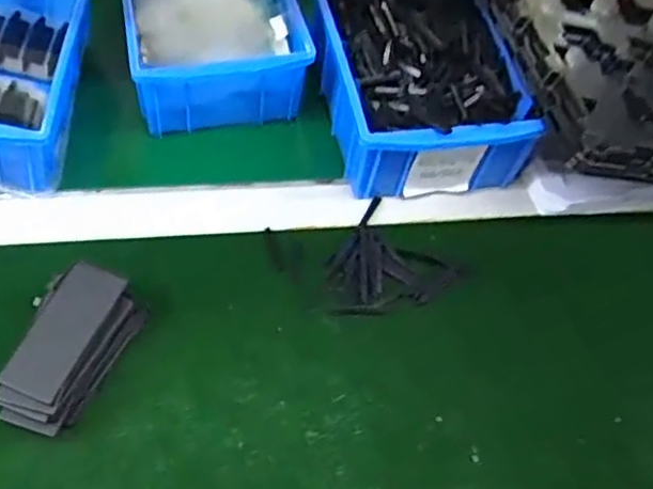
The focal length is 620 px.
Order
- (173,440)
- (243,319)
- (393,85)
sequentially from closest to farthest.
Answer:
(173,440), (243,319), (393,85)

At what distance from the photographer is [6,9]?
51.8 centimetres

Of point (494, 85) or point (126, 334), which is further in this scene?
point (494, 85)

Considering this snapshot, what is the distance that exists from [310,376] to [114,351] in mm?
124

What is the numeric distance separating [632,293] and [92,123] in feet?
1.593

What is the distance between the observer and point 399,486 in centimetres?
35.1

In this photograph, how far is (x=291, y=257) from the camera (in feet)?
1.430

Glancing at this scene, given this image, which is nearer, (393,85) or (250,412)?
(250,412)

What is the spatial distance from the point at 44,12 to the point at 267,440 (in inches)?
16.14

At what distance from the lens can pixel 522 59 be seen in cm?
48.3

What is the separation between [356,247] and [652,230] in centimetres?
22.1

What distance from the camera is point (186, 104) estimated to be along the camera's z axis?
1.571ft

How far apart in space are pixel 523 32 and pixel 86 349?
14.95 inches

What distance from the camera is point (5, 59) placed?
489 millimetres

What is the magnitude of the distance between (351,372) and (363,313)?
0.142 feet

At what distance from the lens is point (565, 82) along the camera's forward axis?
0.465 m

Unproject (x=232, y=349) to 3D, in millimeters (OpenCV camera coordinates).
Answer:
(-61, 68, 389)

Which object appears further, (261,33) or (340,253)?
(261,33)

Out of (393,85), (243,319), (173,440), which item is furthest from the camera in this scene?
(393,85)

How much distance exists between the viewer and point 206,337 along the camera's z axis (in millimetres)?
390

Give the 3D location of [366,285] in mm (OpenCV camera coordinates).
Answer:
(25, 30, 428)

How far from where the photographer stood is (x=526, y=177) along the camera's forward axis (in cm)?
50.1

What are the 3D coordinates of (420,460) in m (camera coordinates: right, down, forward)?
(0.055, 0.129, 0.363)
